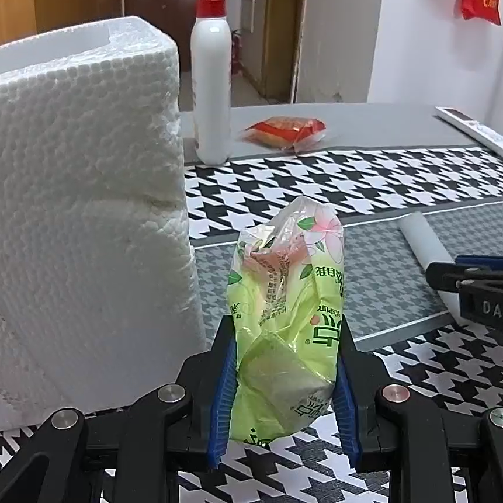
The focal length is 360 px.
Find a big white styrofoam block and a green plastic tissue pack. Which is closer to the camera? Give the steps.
Big white styrofoam block: pixel (5, 222), depth ~ 7.8 cm
Green plastic tissue pack: pixel (288, 292), depth ~ 11.0 cm
Comparison: 7.8 < 11.0
Closer: big white styrofoam block
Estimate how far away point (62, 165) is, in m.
0.078
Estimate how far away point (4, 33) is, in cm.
85.4
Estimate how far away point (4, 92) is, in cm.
6.0
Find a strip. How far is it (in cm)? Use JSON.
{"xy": [420, 234], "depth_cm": 27.5}
